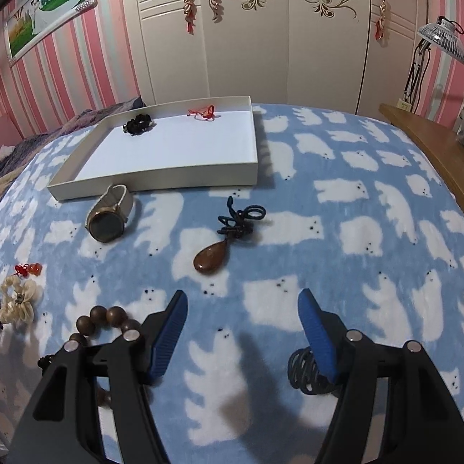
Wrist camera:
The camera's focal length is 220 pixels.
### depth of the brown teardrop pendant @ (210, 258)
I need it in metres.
0.192 metres

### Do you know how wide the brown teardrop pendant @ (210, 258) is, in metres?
0.023 metres

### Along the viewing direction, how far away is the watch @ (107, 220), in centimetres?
20.2 centimetres

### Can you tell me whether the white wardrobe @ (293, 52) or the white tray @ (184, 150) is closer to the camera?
the white tray

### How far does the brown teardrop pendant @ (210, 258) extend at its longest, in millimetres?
32 millimetres

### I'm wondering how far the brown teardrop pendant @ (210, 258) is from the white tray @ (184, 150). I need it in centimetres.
19.7 centimetres

